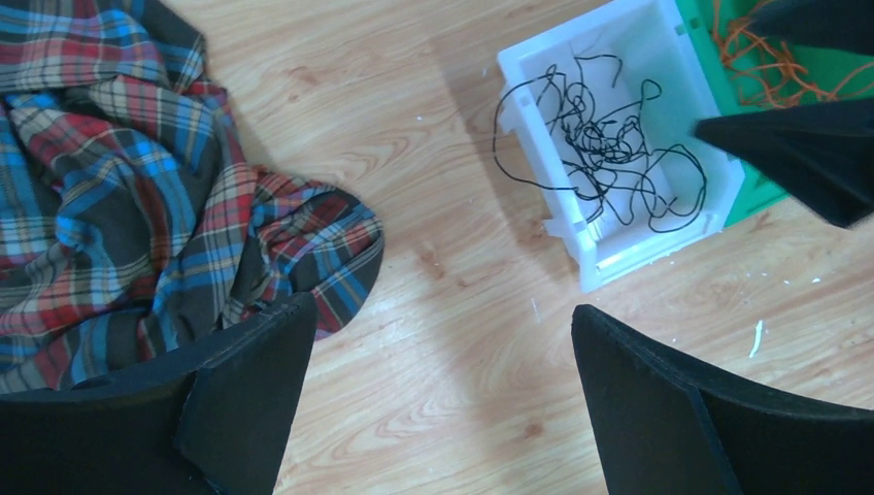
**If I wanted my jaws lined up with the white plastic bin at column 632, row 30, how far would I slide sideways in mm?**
Right 130 millimeters

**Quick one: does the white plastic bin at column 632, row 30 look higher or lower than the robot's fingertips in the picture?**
Higher

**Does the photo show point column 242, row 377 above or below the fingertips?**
Below

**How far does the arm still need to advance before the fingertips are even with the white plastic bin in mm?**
244 millimeters

